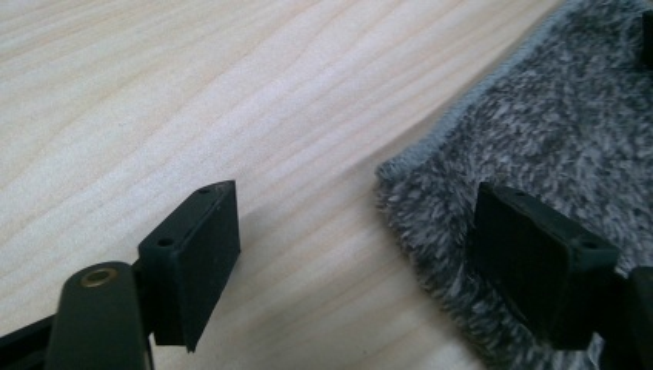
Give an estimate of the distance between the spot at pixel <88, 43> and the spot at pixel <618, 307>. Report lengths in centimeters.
about 17.2 centimetres
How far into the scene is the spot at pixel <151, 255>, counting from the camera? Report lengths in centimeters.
about 6.1 centimetres
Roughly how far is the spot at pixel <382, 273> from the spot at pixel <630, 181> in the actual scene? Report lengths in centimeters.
about 8.2 centimetres
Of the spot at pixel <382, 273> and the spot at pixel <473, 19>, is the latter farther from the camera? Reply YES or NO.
YES
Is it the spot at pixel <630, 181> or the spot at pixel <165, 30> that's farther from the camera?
the spot at pixel <165, 30>
